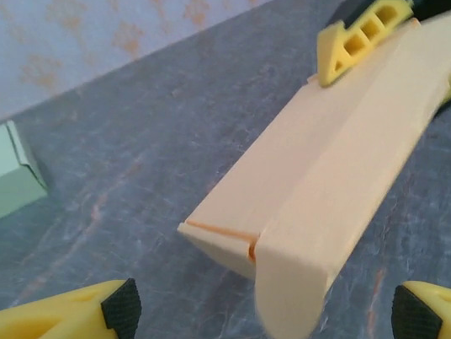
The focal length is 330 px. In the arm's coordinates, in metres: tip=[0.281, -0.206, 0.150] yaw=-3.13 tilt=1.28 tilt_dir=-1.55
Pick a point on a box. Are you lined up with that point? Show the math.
Box: pixel (350, 164)
Going straight down, the gripper lands at: (270, 326)
Gap right in the image: about 0.032 m
Gap up in the image: about 0.048 m
Image right, in the arm's axes = (cos(yaw), sin(yaw)) = (cos(-3.13), sin(-3.13)) = (-1.000, -0.012)
Image up, in the arm's axes = (-sin(yaw), cos(yaw)) = (0.012, -1.000)
Move = gap right * image right + gap up * image up = 0.032 * (-1.000, -0.012) + 0.048 * (0.012, -1.000) = (-0.031, -0.048) m
New position = tip + move = (0.281, -0.206) + (-0.031, -0.048) = (0.250, -0.254) m
Distance to move = sqrt((-0.031)^2 + (-0.048)^2) = 0.057 m
Lined up (within 0.02 m)? 0.057 >= 0.02, so no
